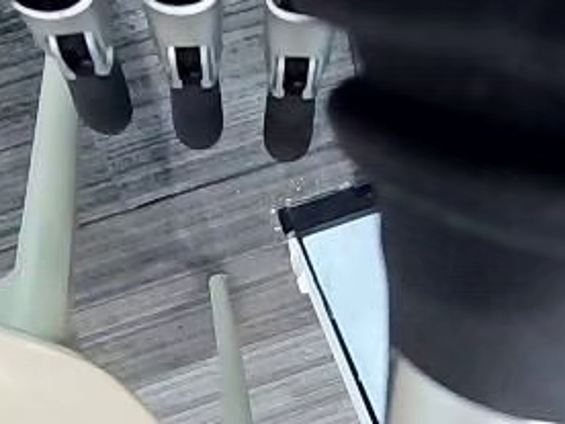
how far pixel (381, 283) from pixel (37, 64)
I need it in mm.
About 378 mm.
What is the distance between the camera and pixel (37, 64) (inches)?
About 21 in.
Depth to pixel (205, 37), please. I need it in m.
About 0.14 m.
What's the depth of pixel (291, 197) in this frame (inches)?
About 27 in.
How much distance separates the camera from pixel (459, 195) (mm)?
About 50 mm.
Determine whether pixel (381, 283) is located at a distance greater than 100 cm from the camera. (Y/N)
N.
